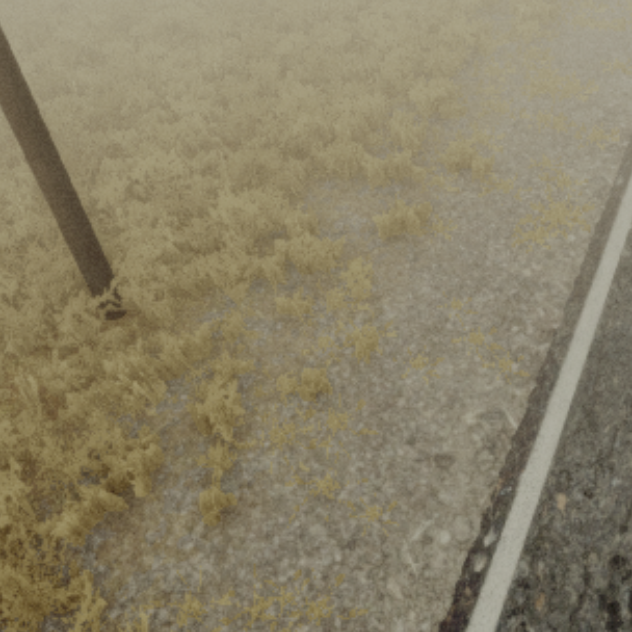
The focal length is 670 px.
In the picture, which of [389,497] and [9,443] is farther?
[9,443]

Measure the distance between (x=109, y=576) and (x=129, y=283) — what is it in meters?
3.31

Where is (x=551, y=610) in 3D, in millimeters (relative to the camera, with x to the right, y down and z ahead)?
(1616, 1947, 4852)

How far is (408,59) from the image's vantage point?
10.2 metres

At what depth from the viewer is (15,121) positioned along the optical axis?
5.71 meters

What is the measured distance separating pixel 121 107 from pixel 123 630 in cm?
749

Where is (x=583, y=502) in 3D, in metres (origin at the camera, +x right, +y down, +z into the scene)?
(2.04, 1.37, 5.28)

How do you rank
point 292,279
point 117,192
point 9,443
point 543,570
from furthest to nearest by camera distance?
point 117,192, point 292,279, point 9,443, point 543,570

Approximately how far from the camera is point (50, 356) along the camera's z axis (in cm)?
740

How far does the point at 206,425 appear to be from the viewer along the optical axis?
6.22 m

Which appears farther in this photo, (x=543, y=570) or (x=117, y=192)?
(x=117, y=192)

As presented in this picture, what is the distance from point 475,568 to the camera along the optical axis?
518 centimetres

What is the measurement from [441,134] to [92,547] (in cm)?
644

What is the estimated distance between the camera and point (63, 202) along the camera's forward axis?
640cm

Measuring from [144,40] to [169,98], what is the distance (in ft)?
8.70

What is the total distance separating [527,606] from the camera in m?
4.90

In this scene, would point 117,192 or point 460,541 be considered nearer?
point 460,541

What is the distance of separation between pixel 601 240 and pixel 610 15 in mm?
6101

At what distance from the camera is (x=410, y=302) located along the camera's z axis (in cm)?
702

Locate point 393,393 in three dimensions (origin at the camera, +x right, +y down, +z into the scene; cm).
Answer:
(73, 67, 633)

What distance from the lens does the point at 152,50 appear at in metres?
11.3

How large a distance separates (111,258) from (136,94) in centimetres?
335

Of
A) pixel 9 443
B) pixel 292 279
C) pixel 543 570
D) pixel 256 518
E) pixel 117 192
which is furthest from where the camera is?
pixel 117 192
